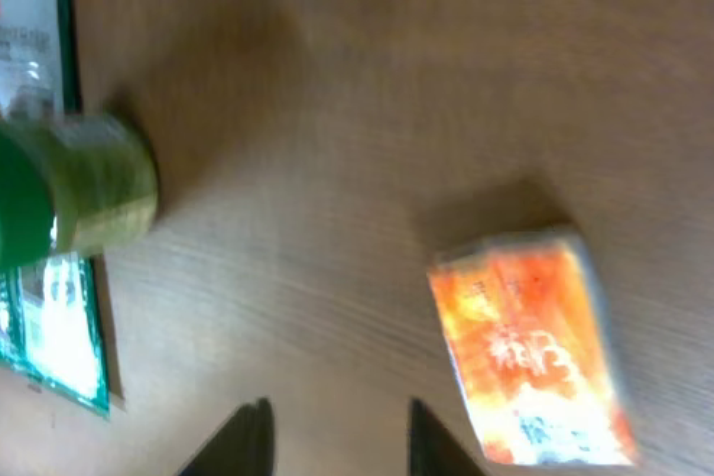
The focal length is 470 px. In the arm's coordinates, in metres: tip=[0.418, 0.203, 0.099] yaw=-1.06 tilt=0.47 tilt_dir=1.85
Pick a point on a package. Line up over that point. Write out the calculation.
Package: pixel (515, 288)
Spot straight below the gripper: (433, 295)
Error right in the picture ≈ 0.026 m
Error up in the picture ≈ 0.008 m
Picture right, in the arm's axes = (cos(yaw), sin(yaw)) = (cos(-1.06), sin(-1.06)) = (0.489, -0.872)
Picture up, in the arm's axes = (-sin(yaw), cos(yaw)) = (0.872, 0.489)
Move = error right × picture right + error up × picture up = 0.026 × (0.489, -0.872) + 0.008 × (0.872, 0.489) = (0.020, -0.019) m
Target = tip + move = (0.418, 0.203) + (0.020, -0.019) = (0.438, 0.184) m
Length of the move = √(0.020² + (-0.019)²) = 0.028 m
Lined up already (within 0.02 m)? 0.028 ≥ 0.02, so no
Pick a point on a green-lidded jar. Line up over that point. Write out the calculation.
Green-lidded jar: pixel (26, 190)
Spot straight below the gripper: (433, 295)
Error right in the picture ≈ -0.148 m
Error up in the picture ≈ 0.031 m
Picture right, in the arm's axes = (cos(yaw), sin(yaw)) = (cos(-1.06), sin(-1.06)) = (0.489, -0.872)
Picture up, in the arm's axes = (-sin(yaw), cos(yaw)) = (0.872, 0.489)
Move = error right × picture right + error up × picture up = -0.148 × (0.489, -0.872) + 0.031 × (0.872, 0.489) = (-0.045, 0.144) m
Target = tip + move = (0.418, 0.203) + (-0.045, 0.144) = (0.373, 0.347) m
Length of the move = √((-0.045)² + 0.144²) = 0.151 m
Lined up already (within 0.02 m)? 0.151 ≥ 0.02, so no
